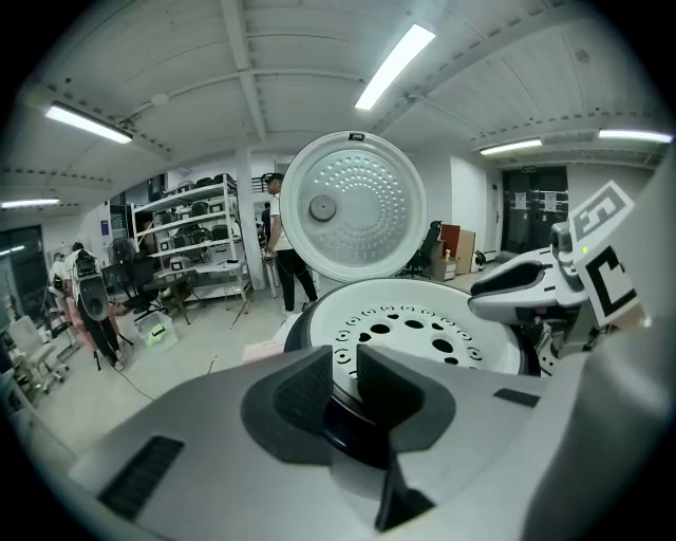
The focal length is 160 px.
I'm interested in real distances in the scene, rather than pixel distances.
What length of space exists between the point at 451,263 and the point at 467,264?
626mm

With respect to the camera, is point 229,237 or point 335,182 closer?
point 335,182

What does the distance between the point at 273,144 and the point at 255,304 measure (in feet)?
9.01

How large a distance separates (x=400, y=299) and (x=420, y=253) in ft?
9.42

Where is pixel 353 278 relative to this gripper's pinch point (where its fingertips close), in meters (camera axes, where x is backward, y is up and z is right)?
(-0.158, 0.036, 0.011)

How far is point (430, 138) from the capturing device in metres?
2.50

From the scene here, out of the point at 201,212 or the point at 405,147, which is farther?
the point at 405,147

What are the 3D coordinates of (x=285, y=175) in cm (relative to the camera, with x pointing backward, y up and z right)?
(-21.5, 14.0, -8.6)

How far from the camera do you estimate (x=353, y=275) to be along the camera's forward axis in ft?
0.89

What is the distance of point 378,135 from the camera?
7.648ft

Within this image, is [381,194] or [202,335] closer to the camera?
[381,194]

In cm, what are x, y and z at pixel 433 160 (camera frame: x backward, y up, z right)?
(-267.7, 225.4, 189.6)

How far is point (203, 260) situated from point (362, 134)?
127.76 inches

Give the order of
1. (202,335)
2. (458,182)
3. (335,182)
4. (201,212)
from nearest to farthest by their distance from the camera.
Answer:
1. (335,182)
2. (202,335)
3. (201,212)
4. (458,182)

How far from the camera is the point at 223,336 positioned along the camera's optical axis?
1.50m

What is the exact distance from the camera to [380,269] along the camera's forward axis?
282 mm

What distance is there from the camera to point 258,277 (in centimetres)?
267.0

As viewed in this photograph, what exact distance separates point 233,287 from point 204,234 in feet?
3.28

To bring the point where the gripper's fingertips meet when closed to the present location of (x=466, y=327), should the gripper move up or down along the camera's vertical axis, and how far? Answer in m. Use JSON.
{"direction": "down", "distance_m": 0.022}

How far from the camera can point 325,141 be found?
0.22m

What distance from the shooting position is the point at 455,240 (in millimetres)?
2633

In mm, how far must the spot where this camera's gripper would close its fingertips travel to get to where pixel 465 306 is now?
166

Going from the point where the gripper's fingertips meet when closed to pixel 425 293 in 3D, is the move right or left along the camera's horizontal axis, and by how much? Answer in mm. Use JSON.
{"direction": "right", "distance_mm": 110}

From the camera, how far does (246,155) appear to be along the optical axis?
2136 millimetres

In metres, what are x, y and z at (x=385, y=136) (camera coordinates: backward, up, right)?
(-2.582, 2.611, 0.846)

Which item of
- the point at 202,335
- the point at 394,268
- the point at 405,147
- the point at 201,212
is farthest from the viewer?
the point at 405,147

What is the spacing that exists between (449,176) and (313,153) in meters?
3.47
